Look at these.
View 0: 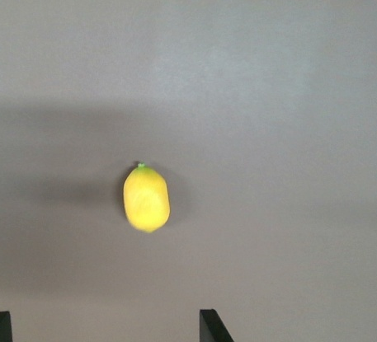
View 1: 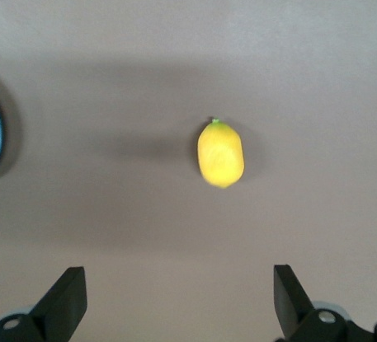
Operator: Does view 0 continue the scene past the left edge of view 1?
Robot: no
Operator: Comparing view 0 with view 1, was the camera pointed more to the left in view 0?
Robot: no
